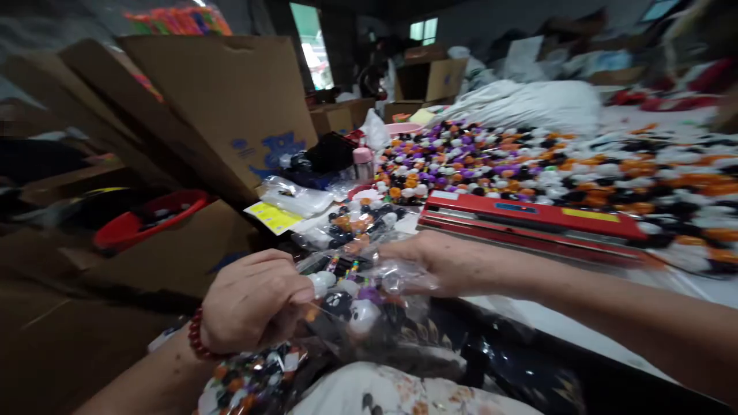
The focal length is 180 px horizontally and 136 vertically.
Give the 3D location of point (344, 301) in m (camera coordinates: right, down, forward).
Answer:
(-0.024, 0.154, 0.227)

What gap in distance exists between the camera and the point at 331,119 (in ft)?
7.292

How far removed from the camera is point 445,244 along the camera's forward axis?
164mm

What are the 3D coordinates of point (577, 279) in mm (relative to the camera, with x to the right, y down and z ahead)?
(163, 73, 140)

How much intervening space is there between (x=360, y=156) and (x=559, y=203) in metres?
0.663

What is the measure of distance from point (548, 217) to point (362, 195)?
541mm

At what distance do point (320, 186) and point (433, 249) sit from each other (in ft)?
2.071

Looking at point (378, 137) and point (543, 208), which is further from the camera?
point (378, 137)

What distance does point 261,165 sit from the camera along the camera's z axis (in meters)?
0.737

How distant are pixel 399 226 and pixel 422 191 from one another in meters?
0.163

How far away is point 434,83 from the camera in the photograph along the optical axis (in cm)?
183.7

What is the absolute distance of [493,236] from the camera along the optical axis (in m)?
0.460

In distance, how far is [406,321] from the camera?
0.386 meters

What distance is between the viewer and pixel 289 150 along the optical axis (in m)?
0.799

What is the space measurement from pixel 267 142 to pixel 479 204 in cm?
78.2

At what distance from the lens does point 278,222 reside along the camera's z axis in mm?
669

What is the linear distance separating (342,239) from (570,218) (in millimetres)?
544

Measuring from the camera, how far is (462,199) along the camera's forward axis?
529mm

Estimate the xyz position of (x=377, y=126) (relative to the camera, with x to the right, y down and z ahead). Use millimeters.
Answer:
(67, -539, 900)
